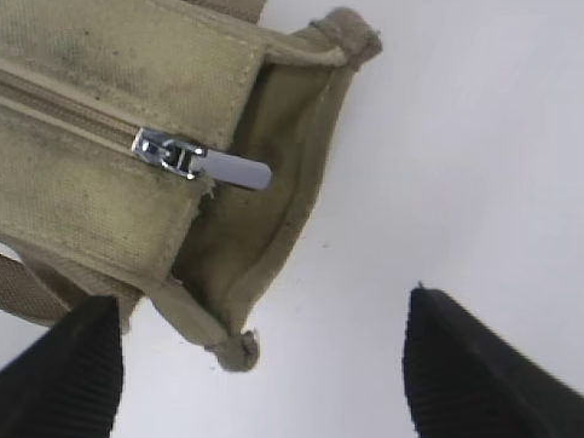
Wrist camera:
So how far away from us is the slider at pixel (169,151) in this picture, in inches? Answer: About 7in.
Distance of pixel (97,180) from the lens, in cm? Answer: About 18cm.
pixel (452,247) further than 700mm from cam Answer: No.
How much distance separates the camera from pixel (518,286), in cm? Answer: About 35cm.
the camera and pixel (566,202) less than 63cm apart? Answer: Yes.
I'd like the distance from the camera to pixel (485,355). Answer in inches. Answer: About 4in.
